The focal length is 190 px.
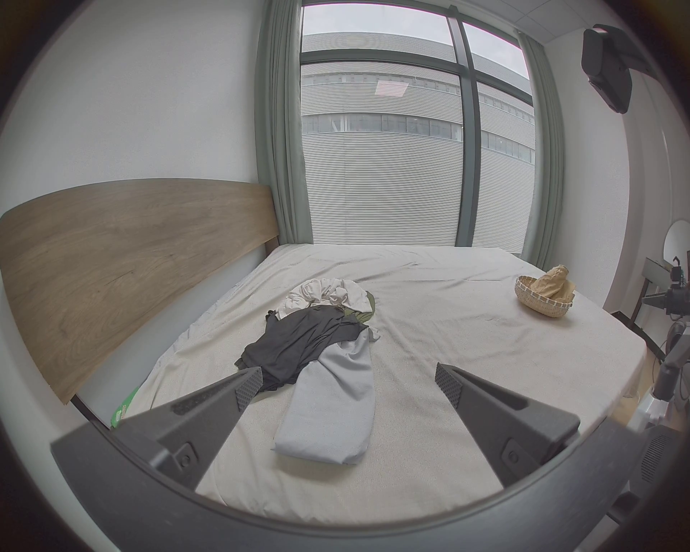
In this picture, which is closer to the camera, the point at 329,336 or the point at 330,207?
the point at 329,336

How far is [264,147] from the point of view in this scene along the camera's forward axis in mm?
1131

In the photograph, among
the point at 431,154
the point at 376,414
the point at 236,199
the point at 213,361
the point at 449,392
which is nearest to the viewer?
the point at 449,392

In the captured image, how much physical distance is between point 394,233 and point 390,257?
1.539 ft

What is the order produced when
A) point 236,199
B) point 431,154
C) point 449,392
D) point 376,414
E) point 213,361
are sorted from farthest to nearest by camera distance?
1. point 431,154
2. point 236,199
3. point 213,361
4. point 376,414
5. point 449,392

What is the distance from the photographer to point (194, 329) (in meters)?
0.488

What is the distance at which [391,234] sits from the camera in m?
1.512

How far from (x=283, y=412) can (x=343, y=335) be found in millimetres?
230

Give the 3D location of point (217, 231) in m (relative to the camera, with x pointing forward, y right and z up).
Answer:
(0.702, -0.554, 0.195)

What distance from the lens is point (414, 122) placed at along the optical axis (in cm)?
117.0

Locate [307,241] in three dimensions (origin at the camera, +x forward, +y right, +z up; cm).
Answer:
(146.6, -29.8, 28.1)

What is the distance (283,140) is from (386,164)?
2.628 ft

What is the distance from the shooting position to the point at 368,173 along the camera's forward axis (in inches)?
53.01

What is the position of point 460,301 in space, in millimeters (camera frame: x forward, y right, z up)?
(641, 446, -96)

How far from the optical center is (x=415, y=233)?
1.507 metres

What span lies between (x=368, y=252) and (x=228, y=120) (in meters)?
1.198

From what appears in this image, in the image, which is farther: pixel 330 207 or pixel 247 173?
pixel 330 207

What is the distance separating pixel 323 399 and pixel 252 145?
59.51 inches

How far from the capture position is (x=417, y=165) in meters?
1.308

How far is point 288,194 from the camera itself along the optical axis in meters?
1.277

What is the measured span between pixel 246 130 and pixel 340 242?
1103 mm

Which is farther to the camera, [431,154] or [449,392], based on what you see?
[431,154]

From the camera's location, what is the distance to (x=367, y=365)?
0.404 m
